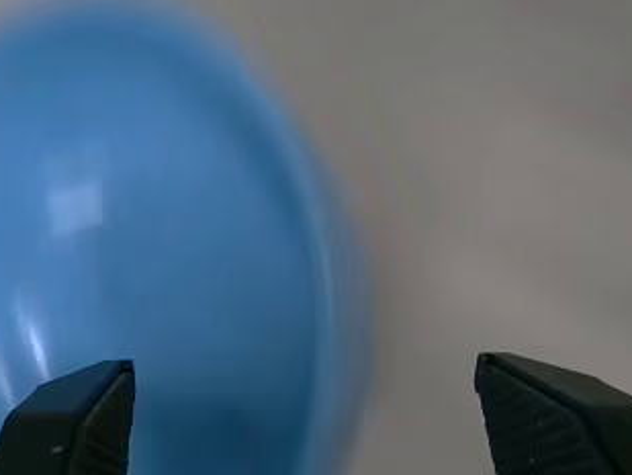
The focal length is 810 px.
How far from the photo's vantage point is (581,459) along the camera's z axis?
0.076 metres

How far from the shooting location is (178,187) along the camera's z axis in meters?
0.198

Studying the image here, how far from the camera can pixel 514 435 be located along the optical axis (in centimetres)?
9.3

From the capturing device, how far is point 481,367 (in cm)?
10.5

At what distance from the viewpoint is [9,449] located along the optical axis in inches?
2.73

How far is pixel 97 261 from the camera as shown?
210 mm

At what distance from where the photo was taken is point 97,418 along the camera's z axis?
78mm

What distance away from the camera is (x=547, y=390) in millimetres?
87
